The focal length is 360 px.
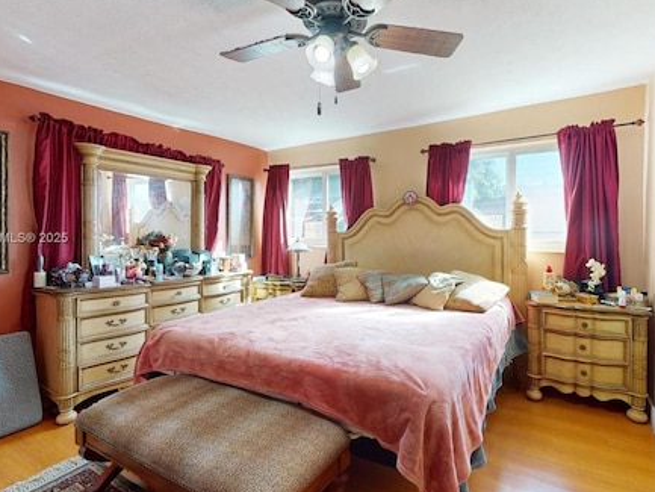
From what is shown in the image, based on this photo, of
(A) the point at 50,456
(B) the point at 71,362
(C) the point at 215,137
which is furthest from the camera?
(C) the point at 215,137

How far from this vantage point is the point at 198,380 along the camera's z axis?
2079 millimetres

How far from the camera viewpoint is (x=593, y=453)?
6.89 feet

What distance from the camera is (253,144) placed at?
16.0 feet

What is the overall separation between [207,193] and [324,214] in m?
1.43

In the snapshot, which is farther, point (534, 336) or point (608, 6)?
point (534, 336)

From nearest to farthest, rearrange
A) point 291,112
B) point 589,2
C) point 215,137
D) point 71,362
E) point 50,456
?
point 589,2, point 50,456, point 71,362, point 291,112, point 215,137

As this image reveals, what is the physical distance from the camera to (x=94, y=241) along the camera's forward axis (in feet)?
11.3

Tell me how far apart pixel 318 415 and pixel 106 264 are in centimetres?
261

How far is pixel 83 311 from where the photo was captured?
9.76 ft

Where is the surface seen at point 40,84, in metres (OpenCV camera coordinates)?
(-2.24, -1.29, 3.03)

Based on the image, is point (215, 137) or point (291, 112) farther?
point (215, 137)

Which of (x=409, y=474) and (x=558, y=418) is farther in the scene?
(x=558, y=418)

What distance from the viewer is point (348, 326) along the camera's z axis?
236 cm

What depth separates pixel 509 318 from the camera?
9.02 ft

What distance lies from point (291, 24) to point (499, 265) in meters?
2.58

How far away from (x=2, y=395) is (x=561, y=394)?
4.24 metres

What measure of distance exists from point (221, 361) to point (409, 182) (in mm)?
2703

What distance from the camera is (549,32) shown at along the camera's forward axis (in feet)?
6.60

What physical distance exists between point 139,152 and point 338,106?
2.04 meters

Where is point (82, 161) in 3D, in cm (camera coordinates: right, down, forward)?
(-213, -75, 335)

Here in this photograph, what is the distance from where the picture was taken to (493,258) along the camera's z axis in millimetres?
3230

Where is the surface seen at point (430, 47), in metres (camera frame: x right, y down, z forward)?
(0.51, -0.98, 1.70)
